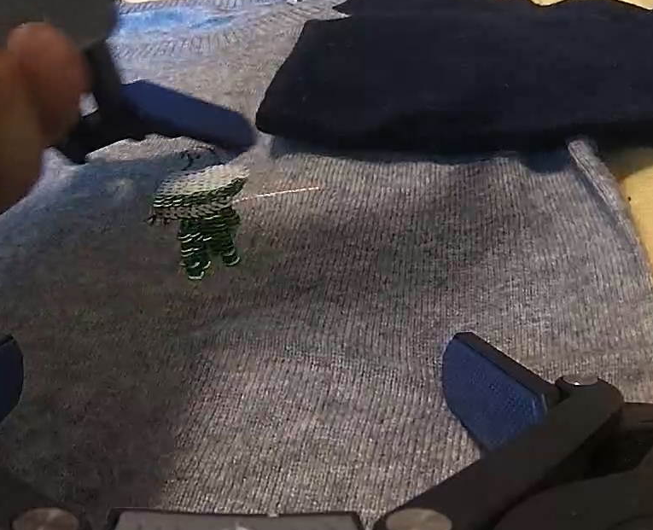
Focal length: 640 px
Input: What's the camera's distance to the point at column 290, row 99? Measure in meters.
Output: 0.237 meters
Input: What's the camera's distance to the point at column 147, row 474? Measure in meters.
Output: 0.137 meters
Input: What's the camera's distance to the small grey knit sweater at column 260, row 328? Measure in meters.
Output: 0.168 meters
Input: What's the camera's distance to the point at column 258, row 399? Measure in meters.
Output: 0.151 meters
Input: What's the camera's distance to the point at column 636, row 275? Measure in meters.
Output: 0.159 meters
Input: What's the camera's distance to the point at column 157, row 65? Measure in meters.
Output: 0.311 meters
